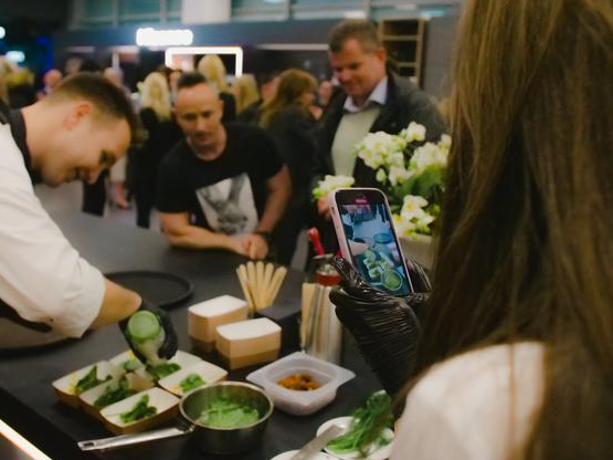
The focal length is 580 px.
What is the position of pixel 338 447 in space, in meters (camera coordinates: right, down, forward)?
(0.06, 0.41, 1.10)

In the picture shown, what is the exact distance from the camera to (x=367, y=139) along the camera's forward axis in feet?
5.16

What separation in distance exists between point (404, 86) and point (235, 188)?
0.99m

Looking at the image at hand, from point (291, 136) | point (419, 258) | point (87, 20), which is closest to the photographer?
point (419, 258)

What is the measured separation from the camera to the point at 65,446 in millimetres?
1170

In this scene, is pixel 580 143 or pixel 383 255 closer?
pixel 580 143

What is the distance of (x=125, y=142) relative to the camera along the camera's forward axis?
6.00 feet

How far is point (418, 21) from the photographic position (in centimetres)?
723

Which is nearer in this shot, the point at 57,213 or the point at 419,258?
the point at 419,258

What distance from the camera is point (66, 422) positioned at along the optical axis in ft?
3.92

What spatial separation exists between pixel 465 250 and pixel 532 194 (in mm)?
87

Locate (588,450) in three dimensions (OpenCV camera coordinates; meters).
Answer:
(0.21, 0.16, 0.45)

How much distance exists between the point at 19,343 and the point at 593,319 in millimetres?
1430

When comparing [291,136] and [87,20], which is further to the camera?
[87,20]

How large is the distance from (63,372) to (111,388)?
219 mm

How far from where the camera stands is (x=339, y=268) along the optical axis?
92 centimetres

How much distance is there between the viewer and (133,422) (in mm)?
1131

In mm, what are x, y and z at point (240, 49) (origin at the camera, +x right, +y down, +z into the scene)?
(-1108, -3015, 9697)

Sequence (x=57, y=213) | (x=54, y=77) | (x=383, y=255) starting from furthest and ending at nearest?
1. (x=54, y=77)
2. (x=57, y=213)
3. (x=383, y=255)

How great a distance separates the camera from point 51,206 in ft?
16.6

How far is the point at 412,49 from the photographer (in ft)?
24.7

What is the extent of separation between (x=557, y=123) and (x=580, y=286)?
15 centimetres

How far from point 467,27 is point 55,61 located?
45.7 feet
